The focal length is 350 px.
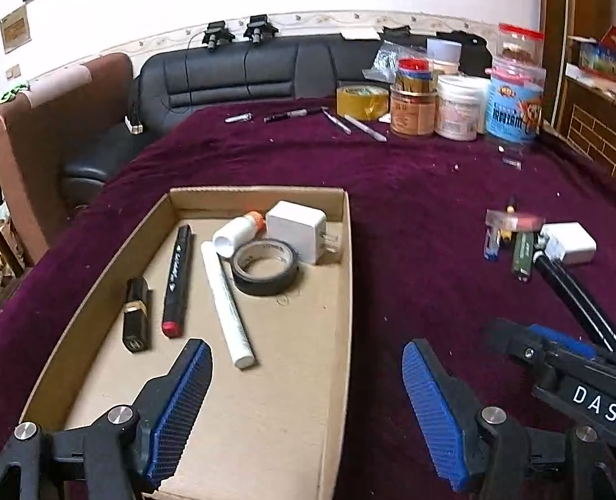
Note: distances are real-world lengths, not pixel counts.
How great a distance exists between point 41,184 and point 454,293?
143.3 centimetres

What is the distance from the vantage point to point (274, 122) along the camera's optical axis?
642mm

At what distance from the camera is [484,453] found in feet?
0.208

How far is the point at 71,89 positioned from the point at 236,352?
1.518 meters

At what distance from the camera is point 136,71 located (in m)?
1.588

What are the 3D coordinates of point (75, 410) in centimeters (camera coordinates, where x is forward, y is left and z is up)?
(19.5, 17.2, -11.9)

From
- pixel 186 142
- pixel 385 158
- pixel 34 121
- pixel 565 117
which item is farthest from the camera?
pixel 565 117

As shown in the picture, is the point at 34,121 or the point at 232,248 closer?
the point at 232,248

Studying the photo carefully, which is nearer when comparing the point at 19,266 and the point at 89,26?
the point at 19,266

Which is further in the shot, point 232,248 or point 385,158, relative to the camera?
point 385,158

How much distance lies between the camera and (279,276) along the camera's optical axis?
28.0 centimetres

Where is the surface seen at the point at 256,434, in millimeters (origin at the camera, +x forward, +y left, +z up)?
(192, 32, -114)

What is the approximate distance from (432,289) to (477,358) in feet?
0.254

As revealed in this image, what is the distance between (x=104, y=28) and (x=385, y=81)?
1.578 meters

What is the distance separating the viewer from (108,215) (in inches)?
15.70

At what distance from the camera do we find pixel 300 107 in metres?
0.712

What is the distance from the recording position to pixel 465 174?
0.452m

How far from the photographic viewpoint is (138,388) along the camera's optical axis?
0.703 ft

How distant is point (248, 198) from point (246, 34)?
1.482 meters

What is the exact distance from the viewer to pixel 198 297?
0.934 ft

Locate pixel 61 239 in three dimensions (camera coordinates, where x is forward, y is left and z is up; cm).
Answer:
(36.3, 31.4, 1.4)

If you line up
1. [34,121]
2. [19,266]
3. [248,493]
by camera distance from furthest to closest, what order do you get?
[34,121]
[19,266]
[248,493]

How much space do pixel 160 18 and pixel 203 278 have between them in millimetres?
1824
